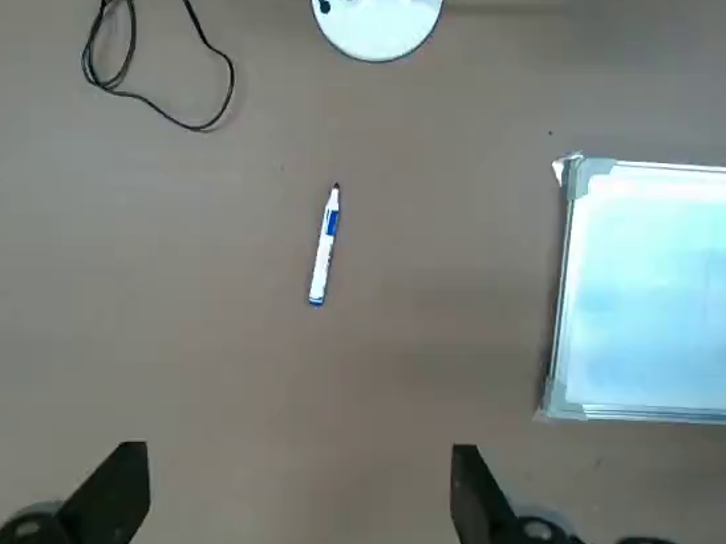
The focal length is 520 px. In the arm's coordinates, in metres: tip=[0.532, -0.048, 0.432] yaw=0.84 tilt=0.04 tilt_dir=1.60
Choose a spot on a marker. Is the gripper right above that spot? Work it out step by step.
Marker: at (332, 210)
Where the gripper would land: (318, 293)
Gap right in the image ~ 0.016 m
Gap up in the image ~ 0.091 m
Image right, in the arm's axes = (cos(yaw), sin(yaw)) = (cos(0.84), sin(0.84)) = (0.667, 0.745)
Image up, in the arm's axes = (-sin(yaw), cos(yaw)) = (-0.745, 0.667)
Move = gap right * image right + gap up * image up = 0.016 * (0.667, 0.745) + 0.091 * (-0.745, 0.667) = (-0.057, 0.073) m
Target = tip + move = (0.532, -0.048) + (-0.057, 0.073) = (0.475, 0.025) m
Distance to move = sqrt((-0.057)**2 + 0.073**2) = 0.093 m
Lined up (within 0.02 m)? 0.093 >= 0.02, so no
